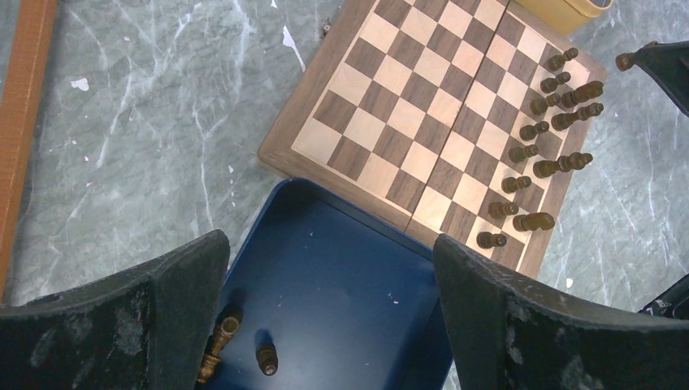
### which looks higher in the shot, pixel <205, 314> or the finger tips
the finger tips

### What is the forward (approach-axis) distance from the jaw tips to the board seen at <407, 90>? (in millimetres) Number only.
204

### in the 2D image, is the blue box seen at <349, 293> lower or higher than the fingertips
lower

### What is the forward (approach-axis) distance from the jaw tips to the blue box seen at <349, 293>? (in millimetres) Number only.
51

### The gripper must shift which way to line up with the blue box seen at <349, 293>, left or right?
right

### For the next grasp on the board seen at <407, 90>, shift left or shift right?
right

